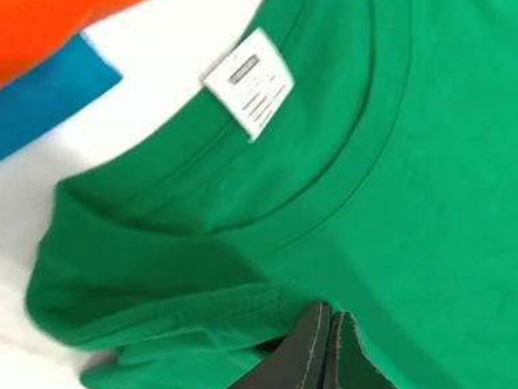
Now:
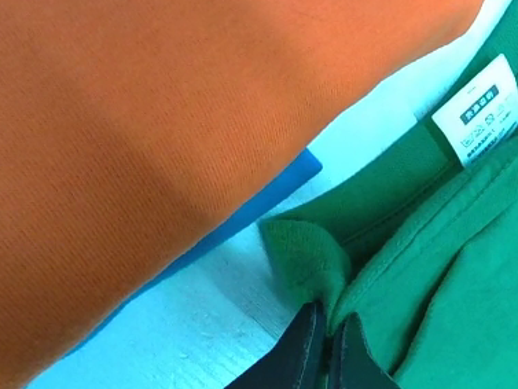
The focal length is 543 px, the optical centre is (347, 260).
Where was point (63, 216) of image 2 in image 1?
out of view
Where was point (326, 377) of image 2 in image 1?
on the gripper
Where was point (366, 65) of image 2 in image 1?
out of view
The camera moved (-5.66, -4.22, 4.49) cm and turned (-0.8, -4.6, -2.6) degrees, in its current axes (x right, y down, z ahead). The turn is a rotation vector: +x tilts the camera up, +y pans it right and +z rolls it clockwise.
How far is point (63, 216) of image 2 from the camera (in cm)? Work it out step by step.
Match in image 1: out of view, so can't triangulate
Depth by eye ≈ 9.2 cm
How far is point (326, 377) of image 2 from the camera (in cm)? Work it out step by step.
Match in image 1: it moves with the camera, so can't triangulate
Depth by eye ≈ 9.5 cm
